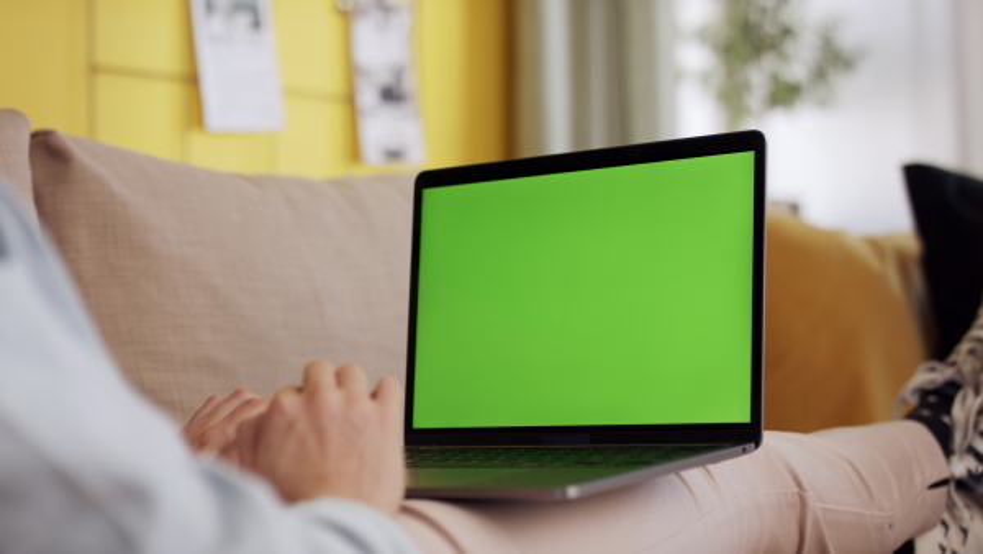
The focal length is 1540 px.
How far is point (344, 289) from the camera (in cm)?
138.6
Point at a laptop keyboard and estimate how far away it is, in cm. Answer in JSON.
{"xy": [546, 456], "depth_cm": 102.7}
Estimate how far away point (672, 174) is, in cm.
114.0
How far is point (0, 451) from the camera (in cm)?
64.5
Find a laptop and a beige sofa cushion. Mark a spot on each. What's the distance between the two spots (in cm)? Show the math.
Laptop: at (585, 318), depth ≈ 113.6 cm
Beige sofa cushion: at (228, 266), depth ≈ 130.3 cm
Offset across the image ≈ 29.5 cm
Depth offset = 130.3 − 113.6 = 16.7 cm
Straight-line distance = √(offset across the image² + depth offset²) = √(29.5² + 16.7²) = 33.9 cm
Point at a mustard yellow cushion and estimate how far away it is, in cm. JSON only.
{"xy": [838, 325], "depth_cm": 173.7}
